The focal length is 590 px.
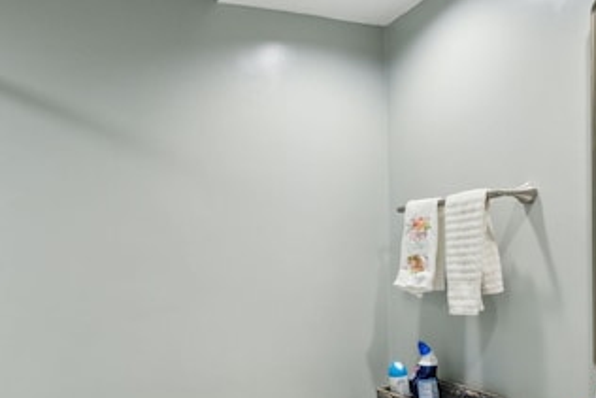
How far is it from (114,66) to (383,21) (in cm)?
92

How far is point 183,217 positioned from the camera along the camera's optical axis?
1.74m

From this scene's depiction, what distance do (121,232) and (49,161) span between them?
279 millimetres

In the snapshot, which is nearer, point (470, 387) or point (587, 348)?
point (587, 348)

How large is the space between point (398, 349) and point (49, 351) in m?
1.09

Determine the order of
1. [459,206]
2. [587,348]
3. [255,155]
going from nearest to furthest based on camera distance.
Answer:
[587,348]
[459,206]
[255,155]

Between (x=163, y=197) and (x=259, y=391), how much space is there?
2.20 feet

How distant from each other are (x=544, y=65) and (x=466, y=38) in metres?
0.31

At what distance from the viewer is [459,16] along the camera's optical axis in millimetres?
1750

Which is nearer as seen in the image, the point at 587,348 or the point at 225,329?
the point at 587,348

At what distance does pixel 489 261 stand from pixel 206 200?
0.82 meters

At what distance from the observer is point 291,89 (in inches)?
75.9

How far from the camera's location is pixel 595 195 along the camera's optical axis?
1.31m

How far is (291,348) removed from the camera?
1840 mm

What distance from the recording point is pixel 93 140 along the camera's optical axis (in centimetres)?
166

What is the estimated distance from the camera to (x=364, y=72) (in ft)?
6.74

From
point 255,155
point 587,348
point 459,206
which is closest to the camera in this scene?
point 587,348

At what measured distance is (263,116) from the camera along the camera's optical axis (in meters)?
1.88

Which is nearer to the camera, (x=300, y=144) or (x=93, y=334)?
(x=93, y=334)

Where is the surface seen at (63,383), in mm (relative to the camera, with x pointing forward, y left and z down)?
(1556, 658, 517)

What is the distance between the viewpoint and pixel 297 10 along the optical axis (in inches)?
76.7

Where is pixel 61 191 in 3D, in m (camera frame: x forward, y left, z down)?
(1.61, 0.67, -0.02)

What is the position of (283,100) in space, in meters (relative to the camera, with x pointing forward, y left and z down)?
(1.91, 0.05, -0.31)
